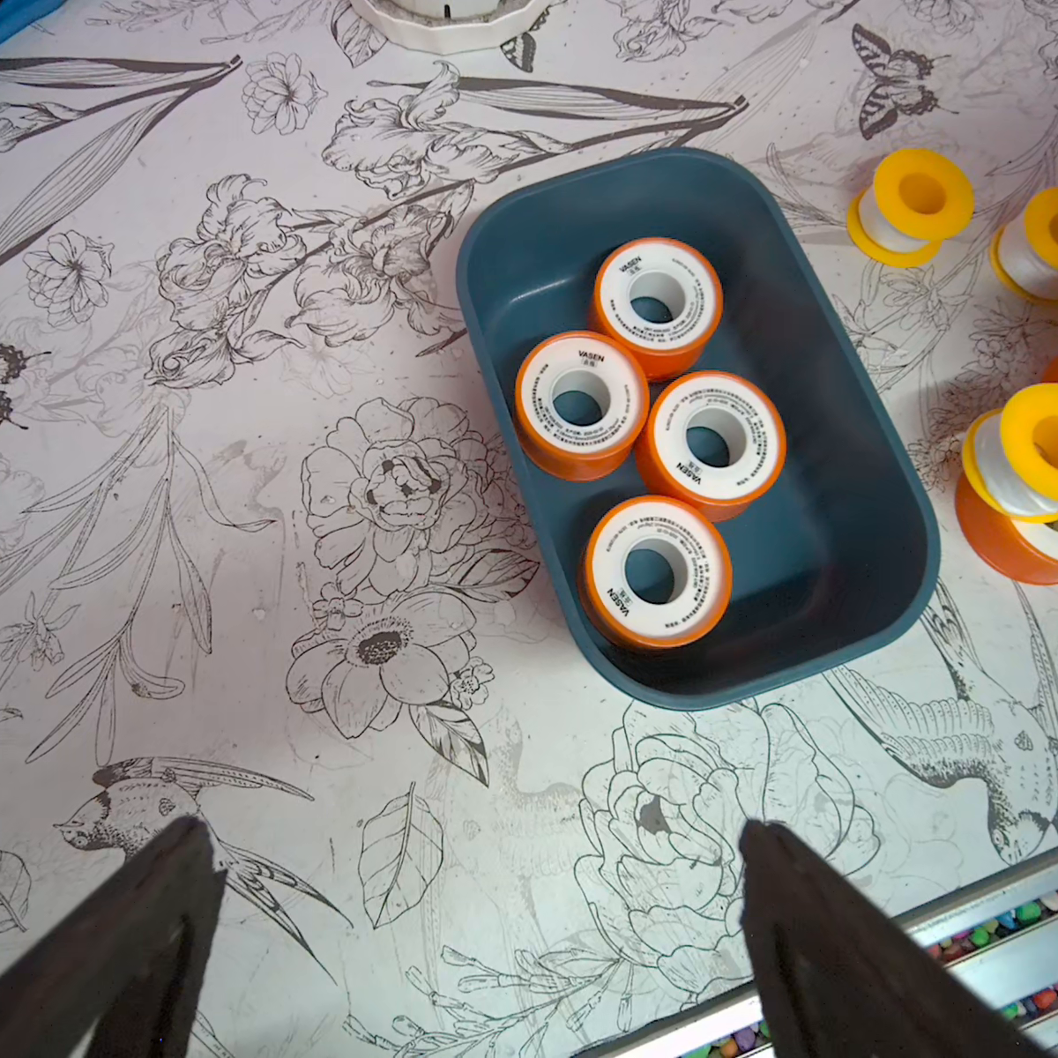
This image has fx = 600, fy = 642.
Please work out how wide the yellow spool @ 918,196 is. 5.3 centimeters.
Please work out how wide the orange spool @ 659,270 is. 7.1 centimeters.
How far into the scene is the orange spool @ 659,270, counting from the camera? 33.3 centimeters.
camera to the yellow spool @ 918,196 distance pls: 35.5 centimeters.
